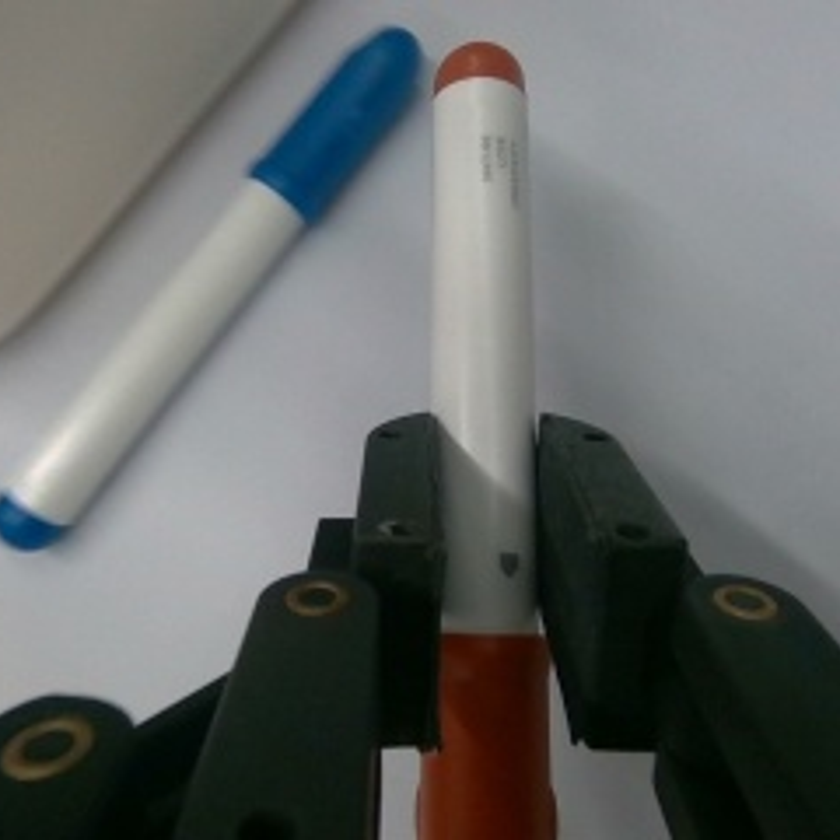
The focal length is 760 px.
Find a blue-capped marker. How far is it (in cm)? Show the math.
Pixel: (302, 169)
Endpoints: (181, 267), (233, 308)
Size in pixels = √((233 − 181)² + (308 − 267)²) = 66 px
True size ≈ 1.3 cm
Depth = focal length × true size / size in pixels = 760 × 1.3 / 66 = 15.0 cm
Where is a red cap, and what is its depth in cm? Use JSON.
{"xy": [477, 61], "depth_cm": 11.1}
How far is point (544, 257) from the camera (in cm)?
15.4
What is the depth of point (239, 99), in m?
0.18
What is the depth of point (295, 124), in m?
0.16
